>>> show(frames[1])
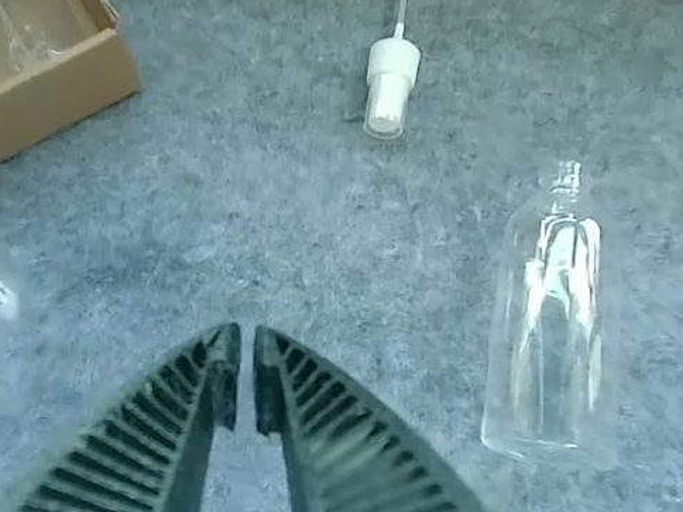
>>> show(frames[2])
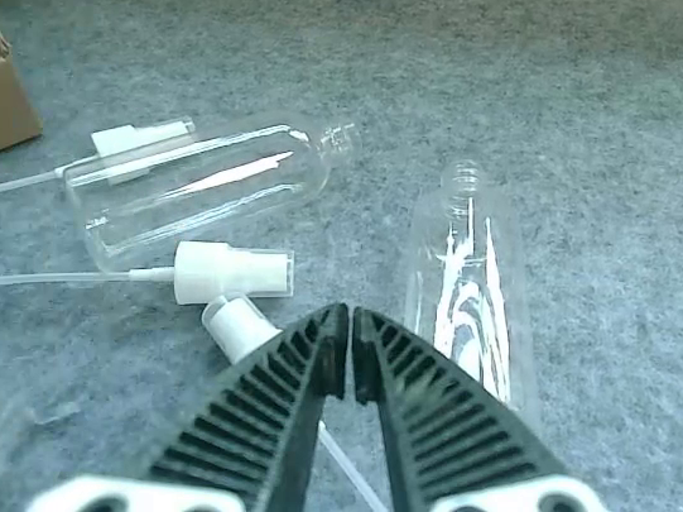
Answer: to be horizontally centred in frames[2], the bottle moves right.
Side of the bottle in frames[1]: right.
